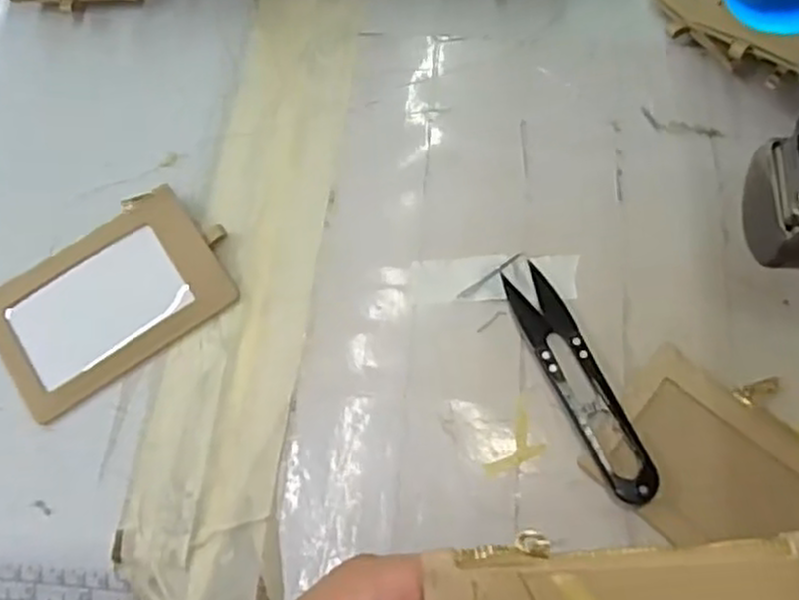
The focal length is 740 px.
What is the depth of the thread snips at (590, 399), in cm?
35.2
